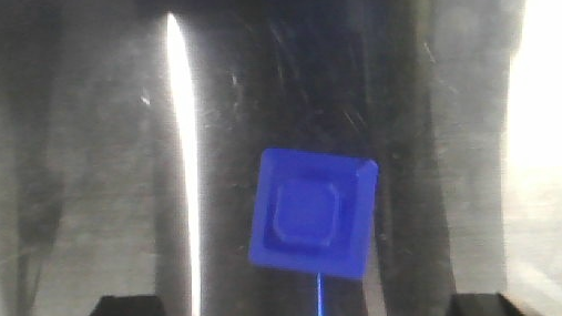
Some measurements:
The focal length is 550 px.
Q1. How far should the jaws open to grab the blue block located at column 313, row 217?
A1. About 46 mm

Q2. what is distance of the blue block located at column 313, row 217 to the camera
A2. About 211 mm

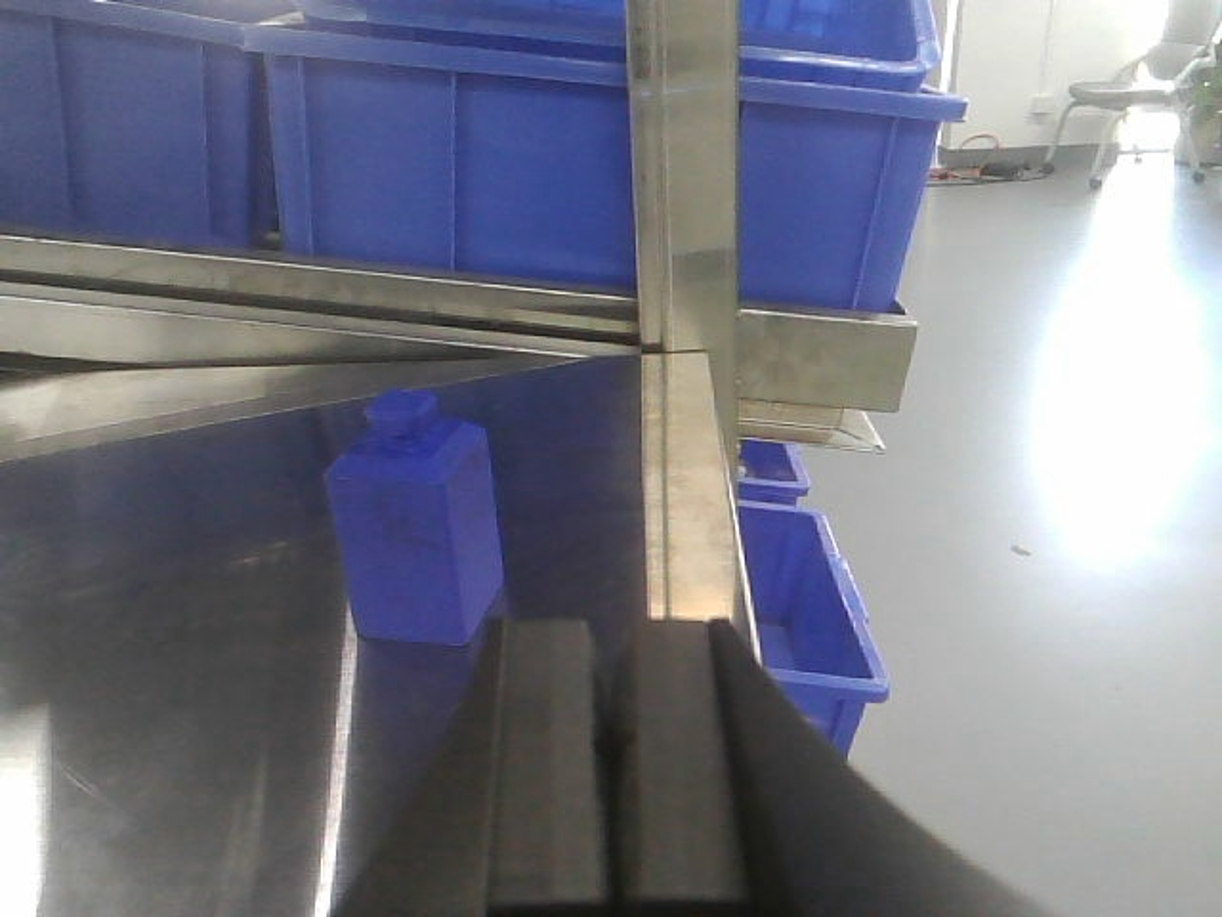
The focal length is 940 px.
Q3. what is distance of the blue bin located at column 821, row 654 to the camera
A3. About 1100 mm

